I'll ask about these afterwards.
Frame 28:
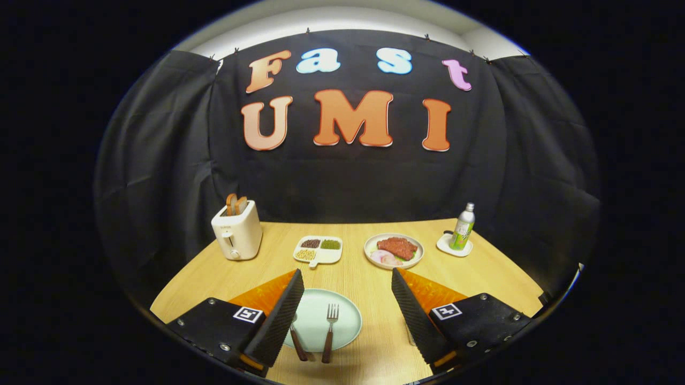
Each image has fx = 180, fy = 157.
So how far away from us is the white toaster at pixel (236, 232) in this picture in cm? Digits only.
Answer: 43.8
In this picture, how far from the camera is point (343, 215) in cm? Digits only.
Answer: 83.4
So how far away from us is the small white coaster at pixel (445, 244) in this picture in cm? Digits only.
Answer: 55.2
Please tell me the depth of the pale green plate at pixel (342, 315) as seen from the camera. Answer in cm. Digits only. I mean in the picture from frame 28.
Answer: 29.2
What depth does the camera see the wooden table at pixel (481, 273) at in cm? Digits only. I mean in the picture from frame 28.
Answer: 36.5
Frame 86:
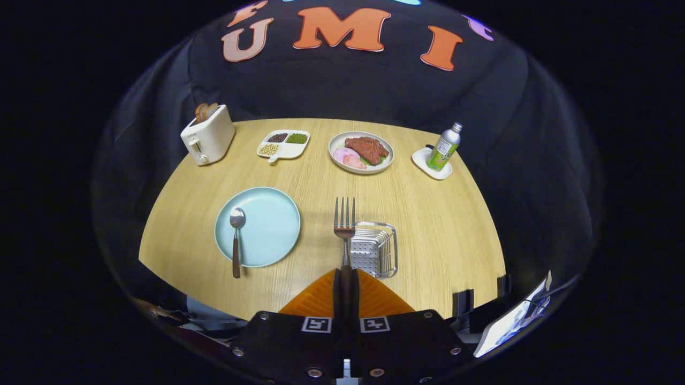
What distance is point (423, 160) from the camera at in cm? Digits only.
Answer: 52.4
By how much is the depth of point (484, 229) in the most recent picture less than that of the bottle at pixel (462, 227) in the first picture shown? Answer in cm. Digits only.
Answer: 8.6
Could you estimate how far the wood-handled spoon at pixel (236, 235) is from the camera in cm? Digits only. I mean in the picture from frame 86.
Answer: 30.3
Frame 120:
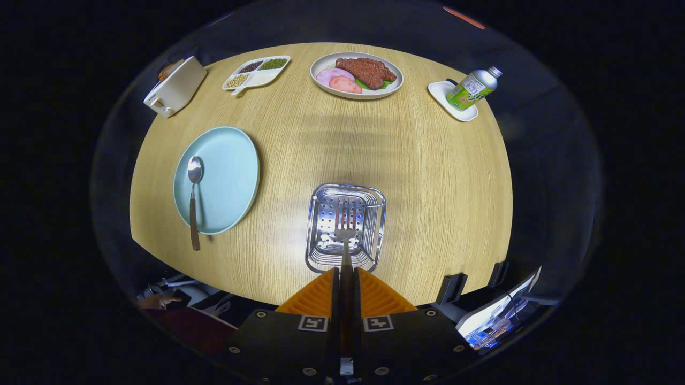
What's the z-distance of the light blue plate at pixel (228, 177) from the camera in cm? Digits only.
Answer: 24.9
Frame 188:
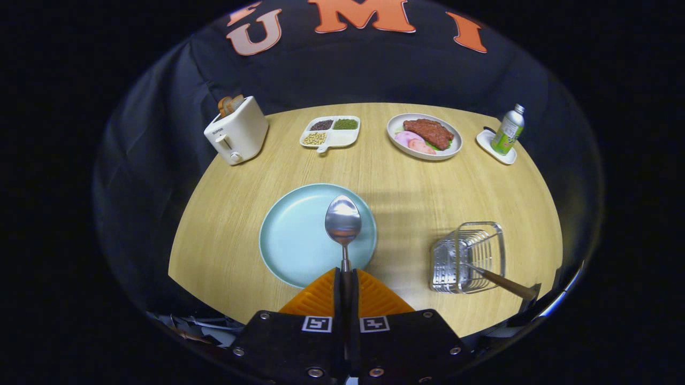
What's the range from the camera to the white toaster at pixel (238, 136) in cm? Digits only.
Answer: 36.9
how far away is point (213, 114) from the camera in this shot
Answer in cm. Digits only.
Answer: 61.8
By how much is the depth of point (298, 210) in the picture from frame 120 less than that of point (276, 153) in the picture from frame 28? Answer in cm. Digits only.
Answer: 47.5
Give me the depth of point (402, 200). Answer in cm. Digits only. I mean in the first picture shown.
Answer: 80.5
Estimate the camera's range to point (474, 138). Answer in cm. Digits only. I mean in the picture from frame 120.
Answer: 30.9
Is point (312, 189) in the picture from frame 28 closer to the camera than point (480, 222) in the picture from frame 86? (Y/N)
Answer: N
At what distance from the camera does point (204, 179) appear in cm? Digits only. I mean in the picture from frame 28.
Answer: 72.7
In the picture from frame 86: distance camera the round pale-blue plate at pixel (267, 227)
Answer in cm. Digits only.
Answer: 34.3
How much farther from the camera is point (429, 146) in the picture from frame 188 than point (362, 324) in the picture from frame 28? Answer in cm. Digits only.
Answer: 10.9
